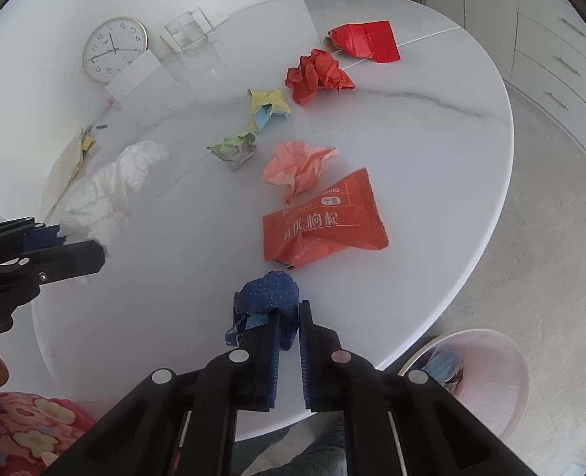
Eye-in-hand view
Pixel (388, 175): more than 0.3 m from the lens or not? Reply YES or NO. NO.
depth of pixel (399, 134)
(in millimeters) Around 178 mm.
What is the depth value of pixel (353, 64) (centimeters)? 23.9 cm.
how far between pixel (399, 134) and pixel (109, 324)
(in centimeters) I get 33.9 cm.
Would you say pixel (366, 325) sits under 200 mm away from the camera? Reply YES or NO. YES.
